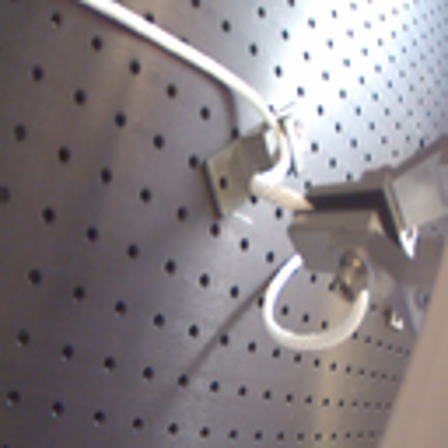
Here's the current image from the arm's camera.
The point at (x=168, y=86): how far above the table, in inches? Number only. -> 0.0
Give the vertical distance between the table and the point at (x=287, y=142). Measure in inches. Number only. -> 1.0
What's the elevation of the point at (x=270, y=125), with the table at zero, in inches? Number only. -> 0.7
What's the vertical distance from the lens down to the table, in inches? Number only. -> 7.6
